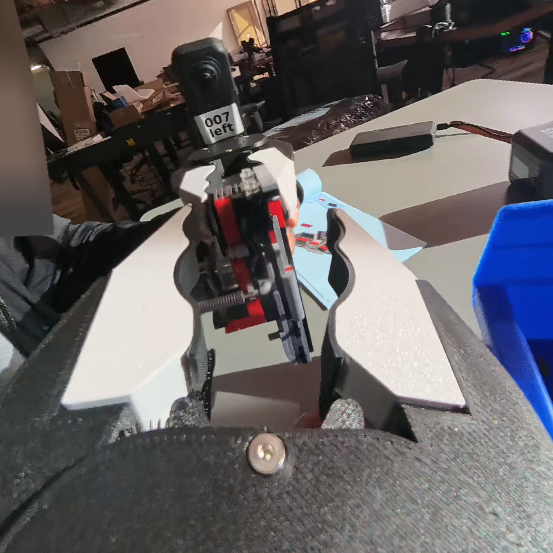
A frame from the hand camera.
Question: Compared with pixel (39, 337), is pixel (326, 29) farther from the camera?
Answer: yes

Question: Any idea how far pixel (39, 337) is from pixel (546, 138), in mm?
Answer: 532 millimetres

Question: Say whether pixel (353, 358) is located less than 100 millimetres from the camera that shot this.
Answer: yes

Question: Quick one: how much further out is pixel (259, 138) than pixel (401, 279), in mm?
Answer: 162 millimetres

